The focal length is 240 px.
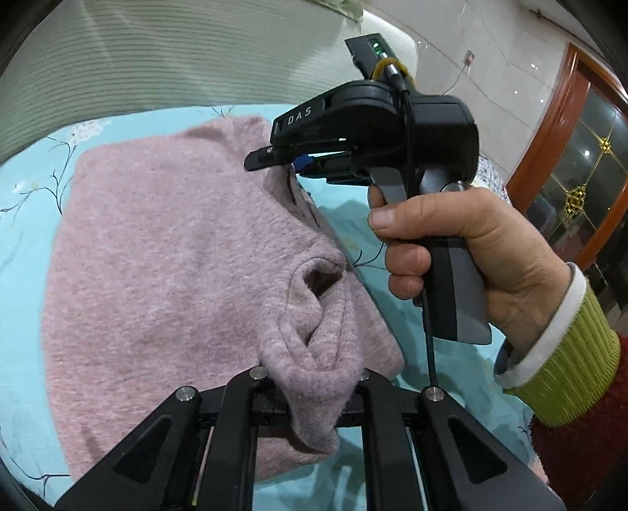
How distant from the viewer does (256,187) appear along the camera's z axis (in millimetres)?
201

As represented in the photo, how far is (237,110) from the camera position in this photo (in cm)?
33.2

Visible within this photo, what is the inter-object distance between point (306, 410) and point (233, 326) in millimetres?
77

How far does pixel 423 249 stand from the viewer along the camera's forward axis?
122 mm

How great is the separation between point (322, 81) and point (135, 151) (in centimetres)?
42.4

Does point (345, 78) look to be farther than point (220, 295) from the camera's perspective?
Yes

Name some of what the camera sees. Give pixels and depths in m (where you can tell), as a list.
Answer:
- fuzzy mauve knitted sweater [165,244]: 0.144 m
- lime-green ribbed cuff [565,366]

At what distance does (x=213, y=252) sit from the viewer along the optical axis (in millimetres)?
152

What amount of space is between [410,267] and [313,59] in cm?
49.5

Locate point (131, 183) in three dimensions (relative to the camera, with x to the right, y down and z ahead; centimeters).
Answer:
(-15.2, -6.9, 15.8)

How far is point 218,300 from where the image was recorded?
0.133 meters

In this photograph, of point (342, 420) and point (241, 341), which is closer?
point (342, 420)

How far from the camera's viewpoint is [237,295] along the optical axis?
0.139 meters

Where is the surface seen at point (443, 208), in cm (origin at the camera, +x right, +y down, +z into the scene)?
(6.6, -2.7, 10.5)

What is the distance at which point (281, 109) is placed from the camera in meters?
0.376

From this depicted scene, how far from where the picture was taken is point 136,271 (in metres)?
0.126

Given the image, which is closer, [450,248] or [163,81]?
[450,248]

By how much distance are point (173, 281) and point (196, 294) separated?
0.018 metres
